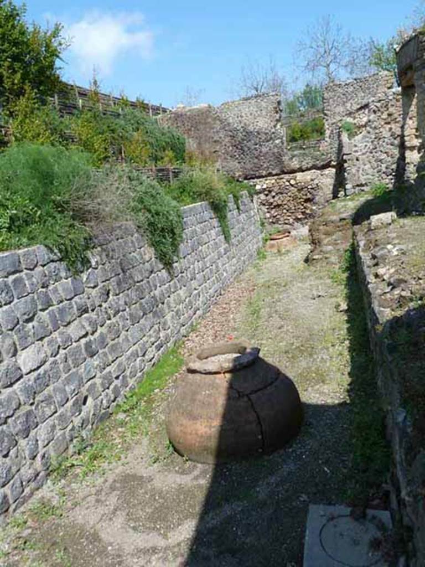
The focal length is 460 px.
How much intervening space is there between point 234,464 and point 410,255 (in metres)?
3.82

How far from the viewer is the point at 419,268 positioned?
217 inches

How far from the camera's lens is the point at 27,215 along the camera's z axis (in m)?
4.75

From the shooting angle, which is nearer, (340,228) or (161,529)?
(161,529)

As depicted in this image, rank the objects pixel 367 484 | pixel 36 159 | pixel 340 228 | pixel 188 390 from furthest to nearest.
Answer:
pixel 340 228 > pixel 36 159 > pixel 188 390 > pixel 367 484

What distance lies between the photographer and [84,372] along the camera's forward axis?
491 cm

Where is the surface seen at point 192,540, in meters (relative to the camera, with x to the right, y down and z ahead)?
(-0.14, 1.85, 3.31)

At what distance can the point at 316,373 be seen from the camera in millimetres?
5535

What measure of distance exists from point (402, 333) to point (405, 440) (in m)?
1.32

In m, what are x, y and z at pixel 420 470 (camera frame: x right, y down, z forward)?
(0.99, 0.89, 2.20)

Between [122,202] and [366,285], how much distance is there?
11.5ft

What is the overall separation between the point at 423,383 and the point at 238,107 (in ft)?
57.0

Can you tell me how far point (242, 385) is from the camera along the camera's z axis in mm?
4125

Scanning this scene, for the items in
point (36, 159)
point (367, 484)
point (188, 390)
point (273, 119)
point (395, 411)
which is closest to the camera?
point (395, 411)

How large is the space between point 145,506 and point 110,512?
277 millimetres

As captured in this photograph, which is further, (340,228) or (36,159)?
(340,228)

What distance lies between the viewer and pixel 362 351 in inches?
226

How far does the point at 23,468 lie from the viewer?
3.90 metres

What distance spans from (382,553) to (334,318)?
194 inches

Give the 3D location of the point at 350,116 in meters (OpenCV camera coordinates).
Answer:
(4.32, -5.23, 14.41)

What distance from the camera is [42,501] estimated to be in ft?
12.8

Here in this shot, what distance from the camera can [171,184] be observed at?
10.9 meters

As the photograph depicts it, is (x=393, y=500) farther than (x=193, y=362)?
No
